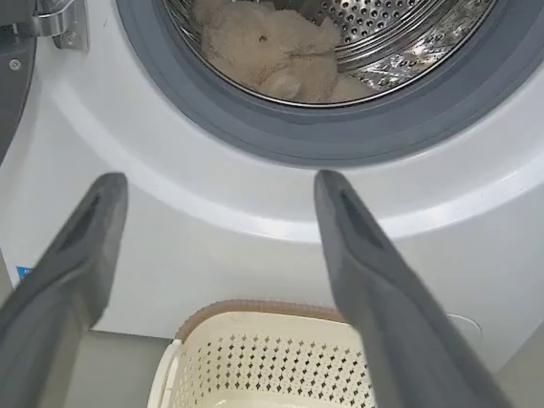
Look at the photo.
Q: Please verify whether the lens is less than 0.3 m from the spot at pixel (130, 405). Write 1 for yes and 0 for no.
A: 0
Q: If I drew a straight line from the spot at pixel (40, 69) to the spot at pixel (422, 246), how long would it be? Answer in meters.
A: Around 0.388 m.
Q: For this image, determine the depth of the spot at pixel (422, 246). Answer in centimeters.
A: 48.4 cm.
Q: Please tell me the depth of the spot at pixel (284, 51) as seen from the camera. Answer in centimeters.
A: It's 56.5 cm away.
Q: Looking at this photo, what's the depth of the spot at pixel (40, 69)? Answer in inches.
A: About 14.5 in.
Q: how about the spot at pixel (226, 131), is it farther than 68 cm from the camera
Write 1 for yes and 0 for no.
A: 0
